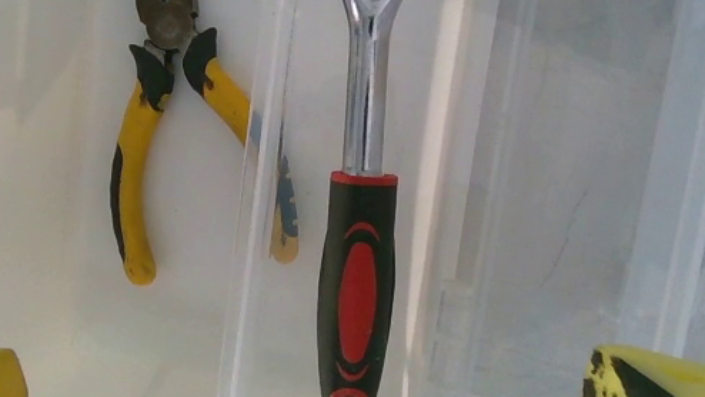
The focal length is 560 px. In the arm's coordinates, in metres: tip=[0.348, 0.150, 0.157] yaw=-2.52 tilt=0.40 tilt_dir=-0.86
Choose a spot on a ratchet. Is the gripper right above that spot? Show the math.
Ratchet: pixel (360, 179)
Going straight down, the gripper lands at: (310, 284)
Gap right in the picture ~ 0.013 m
Gap up in the picture ~ 0.029 m
Picture right, in the arm's axes = (cos(yaw), sin(yaw)) = (cos(-2.52), sin(-2.52)) = (-0.813, -0.582)
Picture up, in the arm's axes = (-sin(yaw), cos(yaw)) = (0.582, -0.813)
Move = gap right * picture right + gap up * picture up = 0.013 * (-0.813, -0.582) + 0.029 * (0.582, -0.813) = (0.006, -0.031) m
Goal = tip + move = (0.348, 0.150) + (0.006, -0.031) = (0.354, 0.119) m
Distance to move = sqrt(0.006**2 + (-0.031)**2) = 0.032 m
Lined up (within 0.02 m)? 0.032 >= 0.02, so no
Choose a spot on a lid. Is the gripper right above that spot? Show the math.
Lid: pixel (642, 109)
Going straight down, the gripper lands at: (310, 284)
Gap right in the picture ~ 0.130 m
Gap up in the picture ~ 0.047 m
Picture right, in the arm's axes = (cos(yaw), sin(yaw)) = (cos(-2.52), sin(-2.52)) = (-0.813, -0.582)
Picture up, in the arm's axes = (-sin(yaw), cos(yaw)) = (0.582, -0.813)
Move = gap right * picture right + gap up * picture up = 0.130 * (-0.813, -0.582) + 0.047 * (0.582, -0.813) = (-0.078, -0.114) m
Goal = tip + move = (0.348, 0.150) + (-0.078, -0.114) = (0.270, 0.036) m
Distance to move = sqrt((-0.078)**2 + (-0.114)**2) = 0.138 m
Lined up (within 0.02 m)? 0.138 >= 0.02, so no
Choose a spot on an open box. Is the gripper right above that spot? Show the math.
Open box: pixel (42, 392)
Going straight down, the gripper lands at: (310, 284)
Gap right in the picture ~ -0.126 m
Gap up in the picture ~ -0.075 m
Picture right, in the arm's axes = (cos(yaw), sin(yaw)) = (cos(-2.52), sin(-2.52)) = (-0.813, -0.582)
Picture up, in the arm's axes = (-sin(yaw), cos(yaw)) = (0.582, -0.813)
Move = gap right * picture right + gap up * picture up = -0.126 * (-0.813, -0.582) + (-0.075) * (0.582, -0.813) = (0.059, 0.134) m
Goal = tip + move = (0.348, 0.150) + (0.059, 0.134) = (0.407, 0.284) m
Distance to move = sqrt(0.059**2 + 0.134**2) = 0.146 m
Lined up (within 0.02 m)? 0.146 >= 0.02, so no
